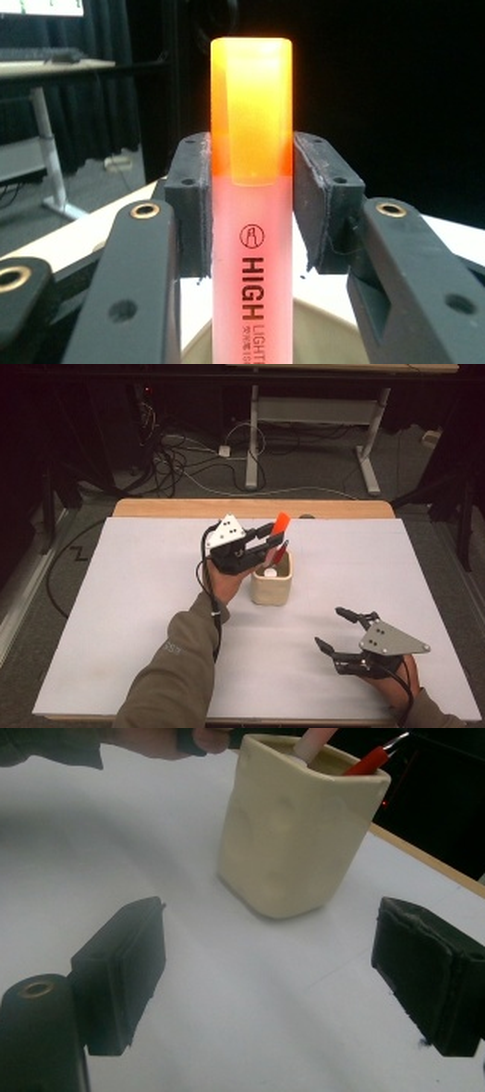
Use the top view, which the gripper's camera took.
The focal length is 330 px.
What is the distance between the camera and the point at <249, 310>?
Roughly 10.1 centimetres.
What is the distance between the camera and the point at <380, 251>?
Roughly 6.5 centimetres.
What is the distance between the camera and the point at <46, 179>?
Roughly 189.0 centimetres.
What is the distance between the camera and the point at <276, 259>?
Roughly 10.0 centimetres.
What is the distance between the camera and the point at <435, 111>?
Roughly 90.4 centimetres.
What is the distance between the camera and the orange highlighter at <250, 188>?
Roughly 9.5 centimetres.
